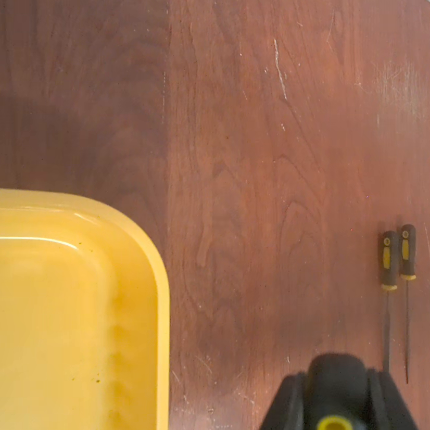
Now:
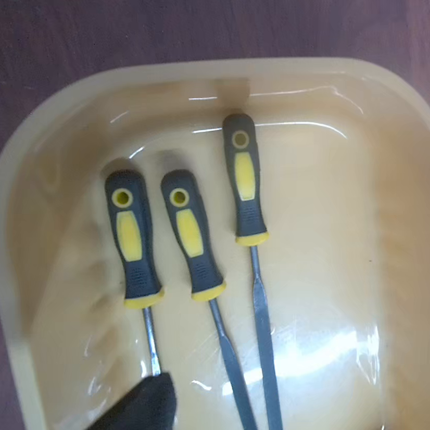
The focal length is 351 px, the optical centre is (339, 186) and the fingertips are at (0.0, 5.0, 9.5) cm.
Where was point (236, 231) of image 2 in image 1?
out of view
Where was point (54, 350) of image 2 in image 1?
out of view
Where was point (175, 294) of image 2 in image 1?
out of view
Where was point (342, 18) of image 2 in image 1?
[101, 147]
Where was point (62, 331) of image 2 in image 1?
out of view
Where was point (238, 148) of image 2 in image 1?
out of view
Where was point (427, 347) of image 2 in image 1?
out of view
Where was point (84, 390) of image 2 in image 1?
out of view
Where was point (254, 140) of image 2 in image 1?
out of view
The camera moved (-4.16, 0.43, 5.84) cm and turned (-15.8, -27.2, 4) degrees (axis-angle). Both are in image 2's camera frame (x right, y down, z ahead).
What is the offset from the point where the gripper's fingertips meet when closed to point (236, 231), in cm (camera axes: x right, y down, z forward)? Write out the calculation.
In image 1: out of view, so can't triangulate
Estimated depth ≈ 18.2 cm
Right of the camera = (x - centre x) × depth / focal length = (236 - 339) × 18.2 / 351 = -5.3 cm
Down from the camera = (y - centre y) × depth / focal length = (231 - 186) × 18.2 / 351 = 2.3 cm
From the fingertips = (right, down, depth) - fingertips = (-5.3, 2.3, 18.2) - (0.0, 5.0, 9.5) = (-5.3, -2.7, 8.7) cm
Between the fingers? no
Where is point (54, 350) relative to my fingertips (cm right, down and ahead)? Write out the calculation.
In image 1: out of view, so can't triangulate
Estimated depth ≈ 12.7 cm
Right of the camera ≈ -10.3 cm
Down from the camera ≈ 5.6 cm
From the fingertips = (right, down, depth) - fingertips = (-10.3, 5.6, 12.7) - (0.0, 5.0, 9.5) = (-10.3, 0.6, 3.2) cm
Between the fingers? no
